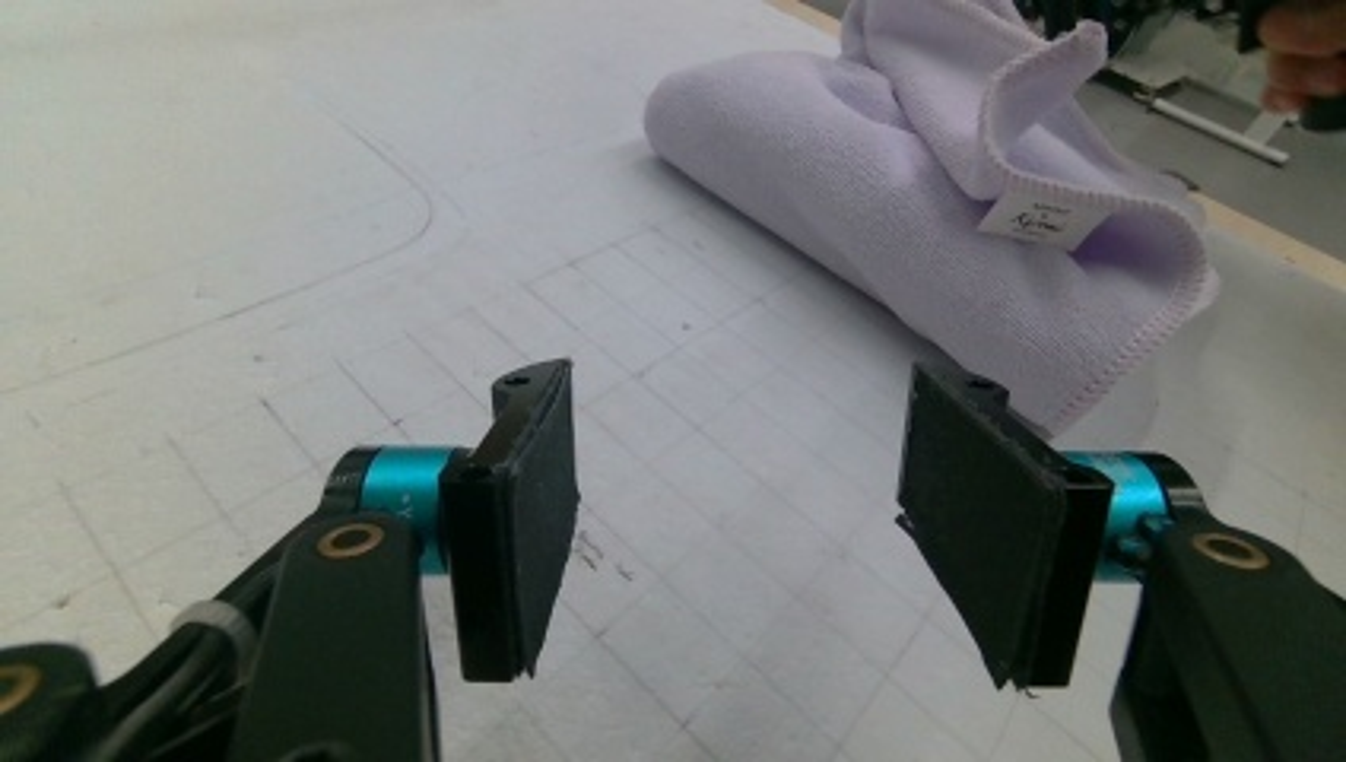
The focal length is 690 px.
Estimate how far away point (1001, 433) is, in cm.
8.2
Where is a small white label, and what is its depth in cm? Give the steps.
Pixel: (1030, 217)
Edge pixels: (993, 208), (1089, 229)
Apparent span = sqrt((1089 - 993)**2 + (229 - 208)**2) = 98 px
True span ~ 2.6 cm
Distance from the camera = focal length * true span / apparent span = 690 * 2.6 / 98 = 18.3 cm
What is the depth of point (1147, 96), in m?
2.670
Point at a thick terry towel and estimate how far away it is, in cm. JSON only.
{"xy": [868, 150], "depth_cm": 21.7}
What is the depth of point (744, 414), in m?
0.194
